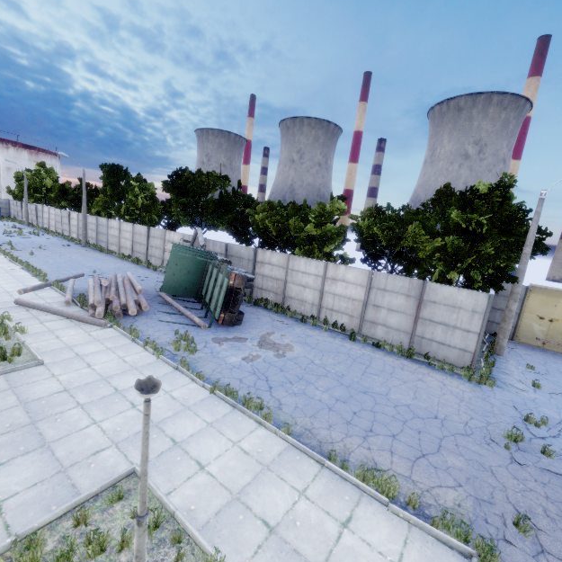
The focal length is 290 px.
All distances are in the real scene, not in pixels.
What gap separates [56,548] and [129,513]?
42.2 inches

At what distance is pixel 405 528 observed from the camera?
5719mm

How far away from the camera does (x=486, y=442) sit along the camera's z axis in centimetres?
859

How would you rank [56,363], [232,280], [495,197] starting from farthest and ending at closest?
[495,197]
[232,280]
[56,363]

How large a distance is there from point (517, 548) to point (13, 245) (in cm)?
4172

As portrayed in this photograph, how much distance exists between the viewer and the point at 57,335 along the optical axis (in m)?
11.8

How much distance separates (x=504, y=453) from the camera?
27.0ft

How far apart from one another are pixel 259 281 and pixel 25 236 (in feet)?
117

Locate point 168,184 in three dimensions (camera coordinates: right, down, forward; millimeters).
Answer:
(-10588, -9057, 27107)

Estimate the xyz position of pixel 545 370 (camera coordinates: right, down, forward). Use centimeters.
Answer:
(1356, 462, 1475)

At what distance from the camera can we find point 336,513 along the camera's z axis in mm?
5834

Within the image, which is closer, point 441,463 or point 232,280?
point 441,463

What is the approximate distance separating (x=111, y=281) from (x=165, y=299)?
3484 mm

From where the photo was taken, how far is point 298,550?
5078 mm

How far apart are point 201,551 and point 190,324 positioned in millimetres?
10406

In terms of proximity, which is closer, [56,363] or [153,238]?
[56,363]

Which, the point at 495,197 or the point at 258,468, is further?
the point at 495,197

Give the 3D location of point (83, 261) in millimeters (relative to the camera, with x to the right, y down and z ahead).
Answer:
(-18287, -1817, 26636)

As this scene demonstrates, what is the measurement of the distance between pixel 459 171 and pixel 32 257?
8922 cm

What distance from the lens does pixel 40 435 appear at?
22.3ft

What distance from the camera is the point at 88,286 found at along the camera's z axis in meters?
17.4

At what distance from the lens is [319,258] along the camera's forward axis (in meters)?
19.7

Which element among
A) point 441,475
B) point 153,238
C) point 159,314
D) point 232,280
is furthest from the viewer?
point 153,238
